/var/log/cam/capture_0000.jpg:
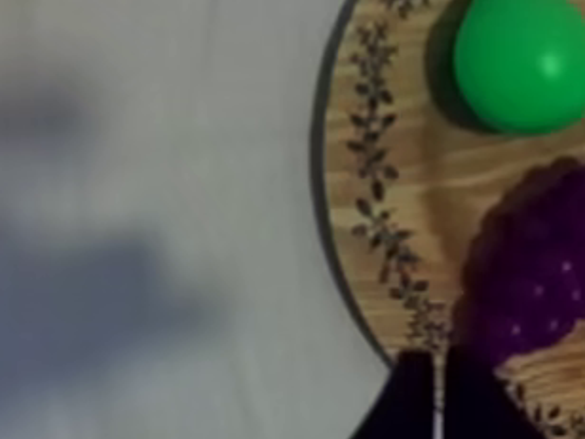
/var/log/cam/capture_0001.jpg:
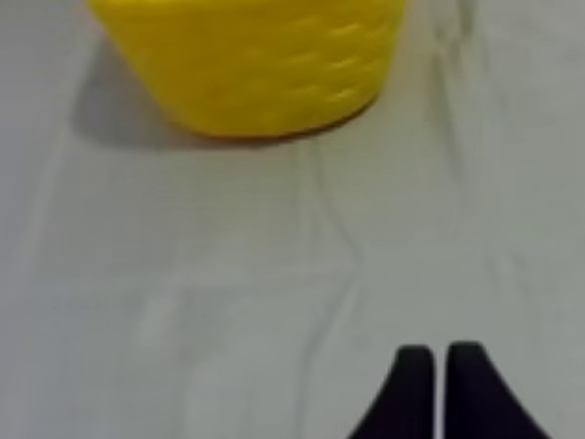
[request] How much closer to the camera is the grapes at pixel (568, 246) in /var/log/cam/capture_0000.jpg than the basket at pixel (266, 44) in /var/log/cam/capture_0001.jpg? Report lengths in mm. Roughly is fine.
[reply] 75 millimetres
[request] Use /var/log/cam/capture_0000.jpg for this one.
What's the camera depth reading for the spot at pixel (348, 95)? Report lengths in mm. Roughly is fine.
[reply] 342 millimetres
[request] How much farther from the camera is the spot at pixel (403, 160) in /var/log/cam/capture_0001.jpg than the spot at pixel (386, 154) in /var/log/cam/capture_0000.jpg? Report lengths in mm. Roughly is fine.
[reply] 75 millimetres
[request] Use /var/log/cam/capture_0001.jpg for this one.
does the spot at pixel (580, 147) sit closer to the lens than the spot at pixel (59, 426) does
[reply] nope
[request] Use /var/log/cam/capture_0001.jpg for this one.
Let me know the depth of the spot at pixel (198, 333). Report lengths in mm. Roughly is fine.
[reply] 366 millimetres
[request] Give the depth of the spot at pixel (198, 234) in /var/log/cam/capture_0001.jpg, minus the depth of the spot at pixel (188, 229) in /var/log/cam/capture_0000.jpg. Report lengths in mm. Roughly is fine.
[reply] 69 millimetres
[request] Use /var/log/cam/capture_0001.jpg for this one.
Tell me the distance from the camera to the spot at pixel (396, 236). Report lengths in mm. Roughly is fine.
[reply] 384 millimetres
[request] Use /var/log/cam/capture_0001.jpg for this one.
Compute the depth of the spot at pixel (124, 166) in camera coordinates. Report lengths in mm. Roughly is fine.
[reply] 463 millimetres
